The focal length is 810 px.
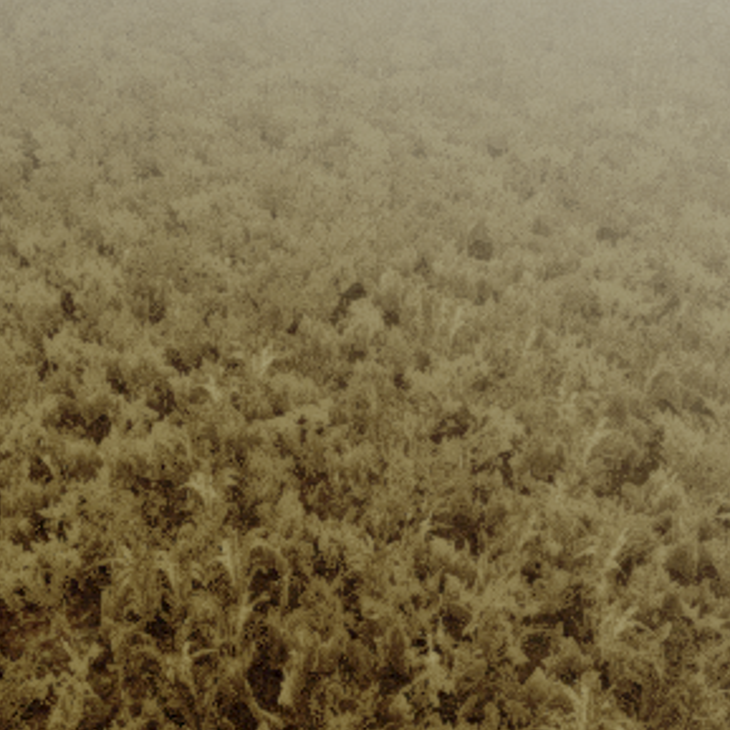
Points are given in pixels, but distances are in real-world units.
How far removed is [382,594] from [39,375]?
378cm

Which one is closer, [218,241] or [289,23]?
[218,241]

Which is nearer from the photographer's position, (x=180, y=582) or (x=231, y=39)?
(x=180, y=582)

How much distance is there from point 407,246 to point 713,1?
12.5 meters

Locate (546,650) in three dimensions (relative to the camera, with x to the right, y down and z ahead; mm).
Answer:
(1085, 1753, 5730)

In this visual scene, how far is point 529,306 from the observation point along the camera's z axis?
26.9 feet

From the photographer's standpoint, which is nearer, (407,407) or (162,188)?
(407,407)

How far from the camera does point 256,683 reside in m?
5.30

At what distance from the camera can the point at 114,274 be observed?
7.59 metres

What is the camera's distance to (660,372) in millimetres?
7245

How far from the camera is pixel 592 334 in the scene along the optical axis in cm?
809

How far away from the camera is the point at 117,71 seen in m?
12.9

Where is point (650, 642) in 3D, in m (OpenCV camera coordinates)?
(1.63, 1.59, 5.47)

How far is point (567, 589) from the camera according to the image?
227 inches

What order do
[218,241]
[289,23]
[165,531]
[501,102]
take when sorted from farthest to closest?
1. [289,23]
2. [501,102]
3. [218,241]
4. [165,531]

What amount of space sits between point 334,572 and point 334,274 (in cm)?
341

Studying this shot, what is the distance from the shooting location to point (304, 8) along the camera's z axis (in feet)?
53.4

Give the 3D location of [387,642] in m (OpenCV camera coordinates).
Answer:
(0.08, 1.60, 5.18)

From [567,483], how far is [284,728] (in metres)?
2.42

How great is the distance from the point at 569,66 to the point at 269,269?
8.49m

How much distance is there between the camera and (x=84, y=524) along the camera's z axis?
555 centimetres

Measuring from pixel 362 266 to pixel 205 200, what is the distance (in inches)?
77.9

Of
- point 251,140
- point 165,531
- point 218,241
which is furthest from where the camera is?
point 251,140
